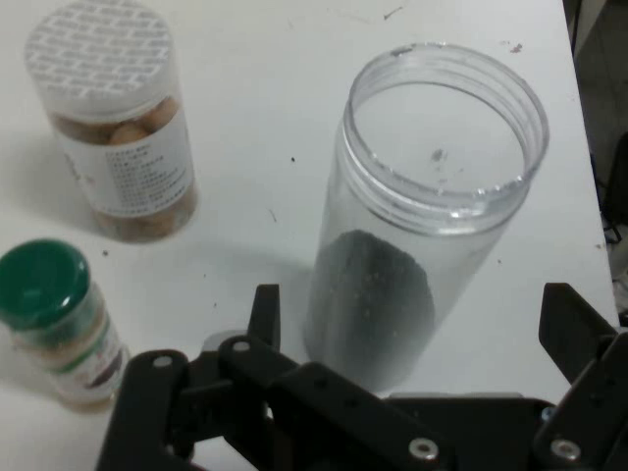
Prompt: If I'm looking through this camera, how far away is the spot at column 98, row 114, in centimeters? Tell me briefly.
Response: The distance from the camera to the spot at column 98, row 114 is 25.9 cm.

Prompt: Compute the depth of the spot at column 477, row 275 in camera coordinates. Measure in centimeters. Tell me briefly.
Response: The camera sees the spot at column 477, row 275 at a depth of 35.3 cm.

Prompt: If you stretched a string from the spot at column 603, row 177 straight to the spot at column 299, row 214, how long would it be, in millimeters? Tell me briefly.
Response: Straight-line distance, the spot at column 603, row 177 to the spot at column 299, row 214: 916 mm.

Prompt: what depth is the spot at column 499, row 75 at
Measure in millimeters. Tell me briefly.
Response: The z-distance from the camera to the spot at column 499, row 75 is 190 mm.

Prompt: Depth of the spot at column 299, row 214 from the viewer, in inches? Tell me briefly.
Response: From the lens, the spot at column 299, row 214 is about 14.4 in away.

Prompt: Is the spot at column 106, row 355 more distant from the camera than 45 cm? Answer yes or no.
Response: No

